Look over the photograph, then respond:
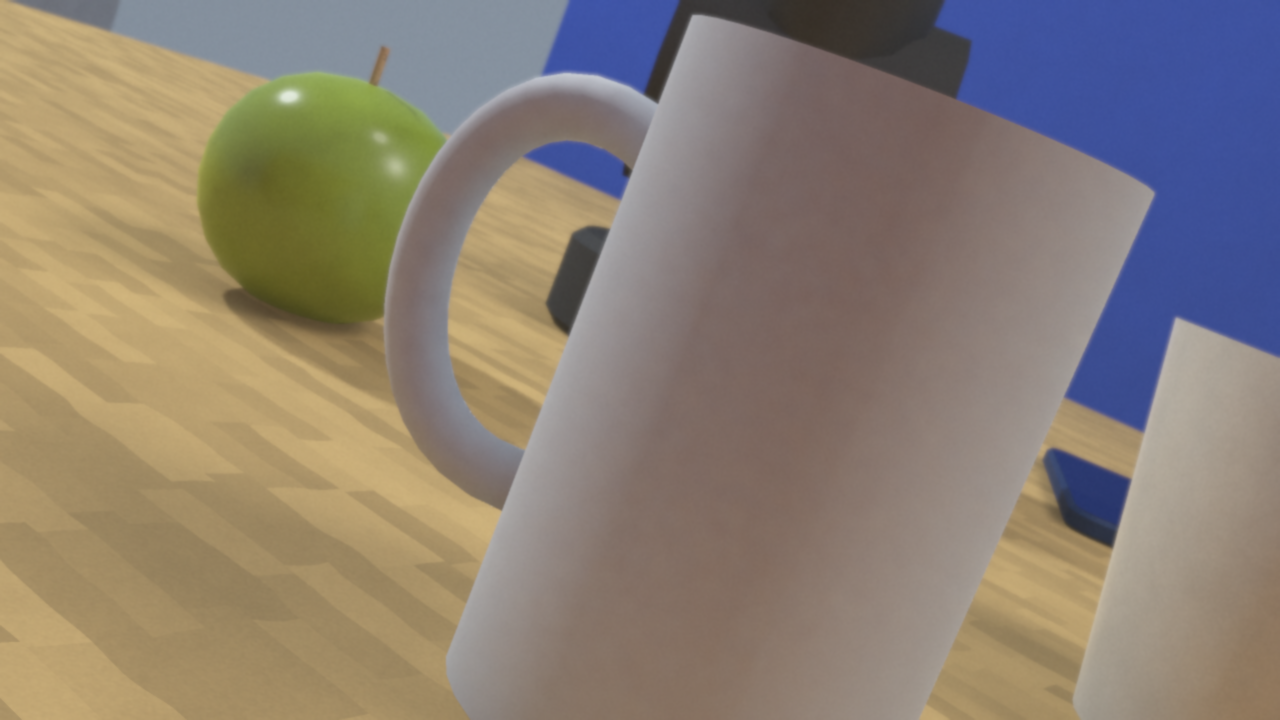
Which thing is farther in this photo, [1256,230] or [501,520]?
[1256,230]

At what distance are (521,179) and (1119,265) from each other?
2.965ft

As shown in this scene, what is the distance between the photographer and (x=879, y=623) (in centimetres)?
17.4

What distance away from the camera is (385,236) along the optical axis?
0.344 metres

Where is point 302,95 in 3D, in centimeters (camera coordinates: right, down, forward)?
(-8.2, -6.4, 34.5)

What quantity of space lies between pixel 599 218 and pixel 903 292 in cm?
83.8

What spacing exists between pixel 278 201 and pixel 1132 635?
8.33 inches

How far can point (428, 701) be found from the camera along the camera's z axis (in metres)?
0.187

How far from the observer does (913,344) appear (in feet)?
0.539

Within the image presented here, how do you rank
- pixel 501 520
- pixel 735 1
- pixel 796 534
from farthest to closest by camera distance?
pixel 735 1 → pixel 501 520 → pixel 796 534

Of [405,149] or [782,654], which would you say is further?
[405,149]

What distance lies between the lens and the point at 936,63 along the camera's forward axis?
47.0 cm

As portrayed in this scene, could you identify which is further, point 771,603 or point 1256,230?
point 1256,230

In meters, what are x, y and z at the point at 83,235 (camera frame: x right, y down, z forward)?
(-0.143, -0.032, 0.365)

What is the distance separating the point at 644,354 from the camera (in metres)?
0.174

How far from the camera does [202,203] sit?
1.154 feet

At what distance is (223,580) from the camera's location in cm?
19.9

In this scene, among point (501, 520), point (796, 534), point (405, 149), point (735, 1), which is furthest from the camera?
point (735, 1)

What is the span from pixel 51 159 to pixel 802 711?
35.7 centimetres

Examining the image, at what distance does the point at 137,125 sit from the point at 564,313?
21.9 centimetres

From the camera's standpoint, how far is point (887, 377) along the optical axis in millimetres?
165

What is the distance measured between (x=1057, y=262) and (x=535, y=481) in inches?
2.81

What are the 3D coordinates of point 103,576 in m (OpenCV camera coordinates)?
(-0.070, 0.028, 0.187)
